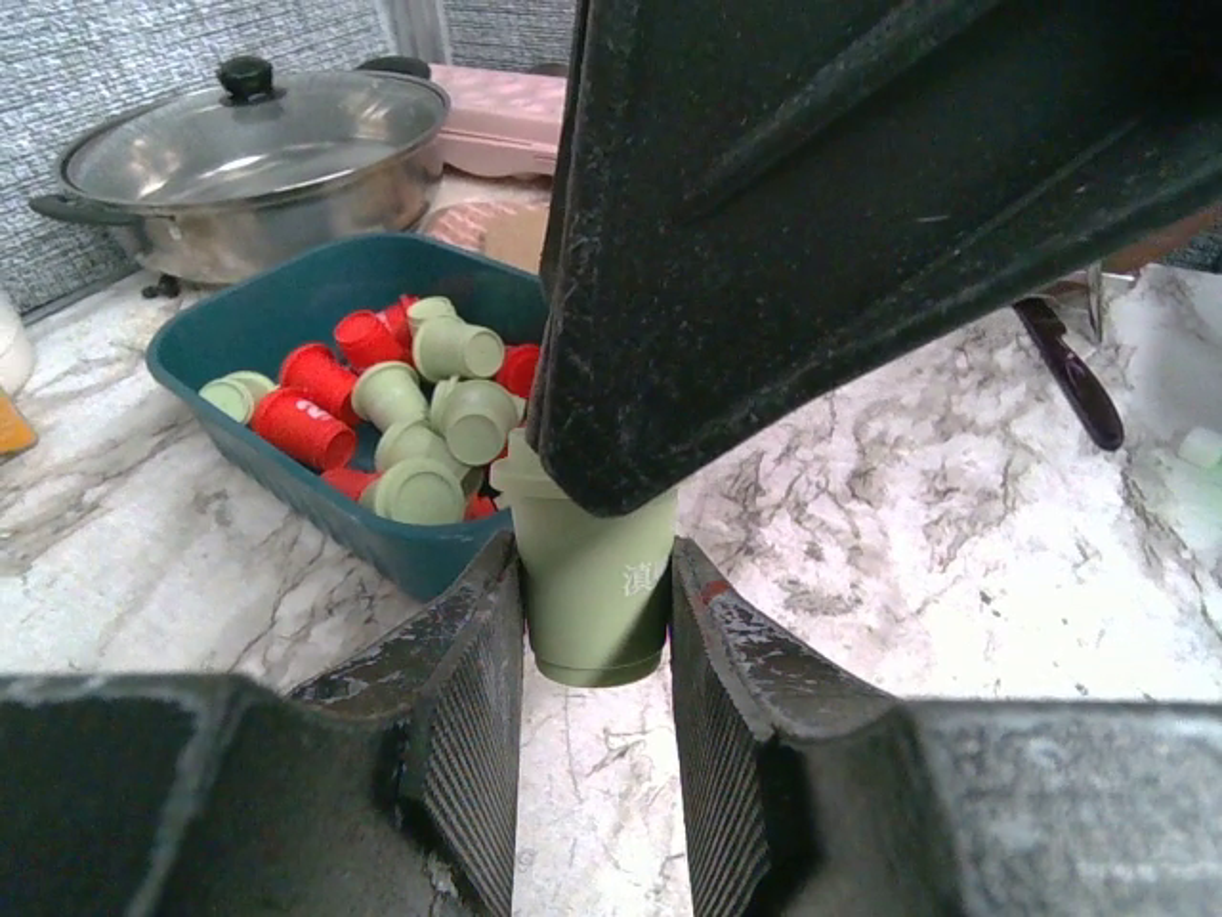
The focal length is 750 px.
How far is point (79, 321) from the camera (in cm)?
50.6
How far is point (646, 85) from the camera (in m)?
0.069
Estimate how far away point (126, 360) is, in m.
0.469
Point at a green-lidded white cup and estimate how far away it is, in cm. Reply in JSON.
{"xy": [388, 396], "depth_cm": 37.3}
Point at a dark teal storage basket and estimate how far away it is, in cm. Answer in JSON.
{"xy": [243, 329], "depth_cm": 40.2}
